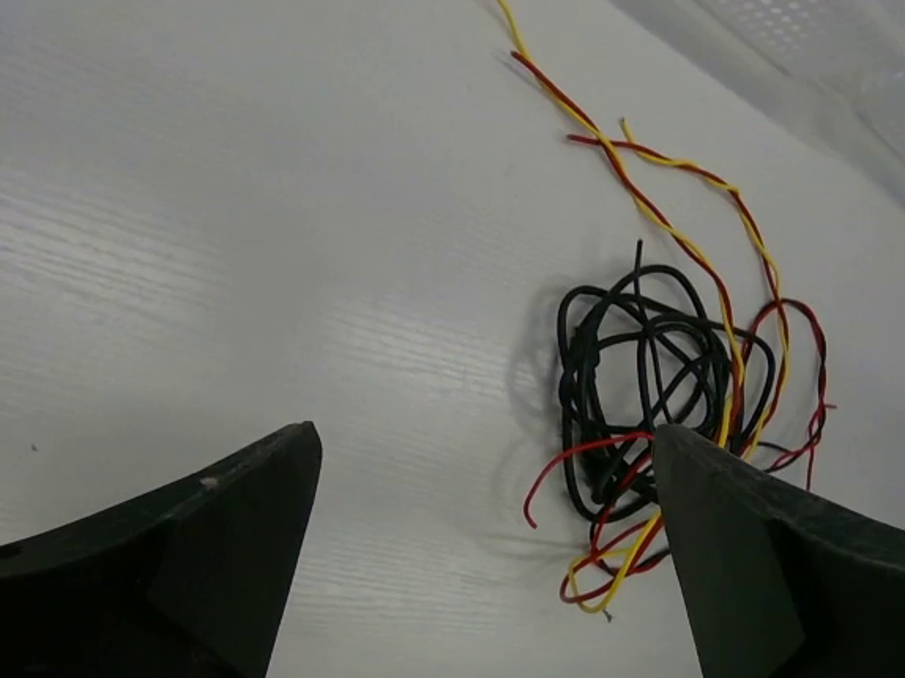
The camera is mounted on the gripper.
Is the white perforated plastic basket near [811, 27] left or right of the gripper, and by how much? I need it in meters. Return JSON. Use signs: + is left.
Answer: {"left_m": -0.20}
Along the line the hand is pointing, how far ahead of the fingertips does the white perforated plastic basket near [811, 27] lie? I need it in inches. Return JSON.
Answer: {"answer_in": 13}
